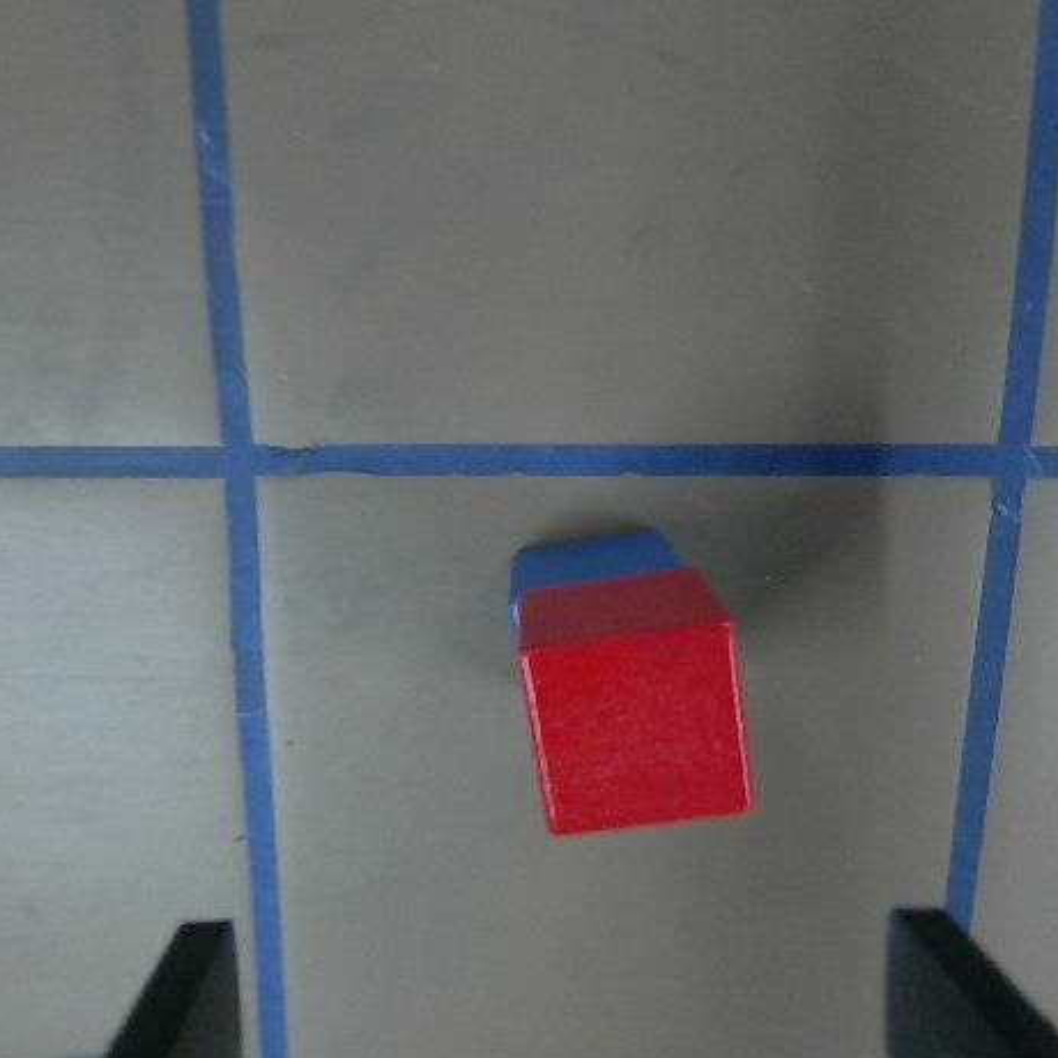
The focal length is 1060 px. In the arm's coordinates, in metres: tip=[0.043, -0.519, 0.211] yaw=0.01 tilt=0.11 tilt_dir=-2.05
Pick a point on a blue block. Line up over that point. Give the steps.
Blue block: at (638, 553)
Spot straight below the gripper: (548, 730)
Offset right in the picture ≈ 0.027 m
Offset up in the picture ≈ 0.029 m
Picture right, in the arm's axes = (cos(yaw), sin(yaw)) = (cos(0.01), sin(0.01)) = (1.000, 0.010)
Picture up, in the arm's axes = (-sin(yaw), cos(yaw)) = (-0.010, 1.000)
Move = offset right * picture right + offset up * picture up = 0.027 * (1.000, 0.010) + 0.029 * (-0.010, 1.000) = (0.027, 0.029) m
New position = tip + move = (0.043, -0.519) + (0.027, 0.029) = (0.070, -0.490) m
Distance to move = sqrt(0.027^2 + 0.029^2) = 0.040 m
Lined up to begin with (within 0.02 m)? 0.040 >= 0.02, so no
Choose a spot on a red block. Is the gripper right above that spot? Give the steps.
Red block: at (633, 691)
Spot straight below the gripper: (548, 730)
Offset right in the picture ≈ 0.020 m
Offset up in the picture ≈ 0.010 m
Picture right, in the arm's axes = (cos(yaw), sin(yaw)) = (cos(0.01), sin(0.01)) = (1.000, 0.010)
Picture up, in the arm's axes = (-sin(yaw), cos(yaw)) = (-0.010, 1.000)
Move = offset right * picture right + offset up * picture up = 0.020 * (1.000, 0.010) + 0.010 * (-0.010, 1.000) = (0.020, 0.010) m
New position = tip + move = (0.043, -0.519) + (0.020, 0.010) = (0.063, -0.509) m
Distance to move = sqrt(0.020^2 + 0.010^2) = 0.022 m
Lined up (within 0.02 m)? 0.022 >= 0.02, so no
